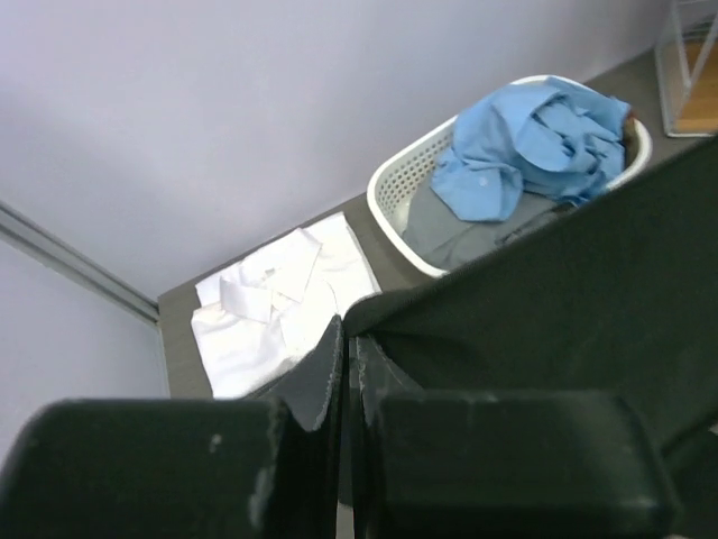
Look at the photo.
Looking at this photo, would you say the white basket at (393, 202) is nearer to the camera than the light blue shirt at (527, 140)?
No.

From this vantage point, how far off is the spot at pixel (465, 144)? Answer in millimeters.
582 millimeters, roughly.

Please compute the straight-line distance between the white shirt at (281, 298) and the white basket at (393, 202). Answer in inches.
They're about 8.9 inches apart.

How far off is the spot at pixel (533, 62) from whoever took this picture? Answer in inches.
27.2 inches, roughly.

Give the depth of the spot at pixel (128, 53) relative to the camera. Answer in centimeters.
Roughly 47.5 centimeters.

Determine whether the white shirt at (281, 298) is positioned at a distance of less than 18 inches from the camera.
No.

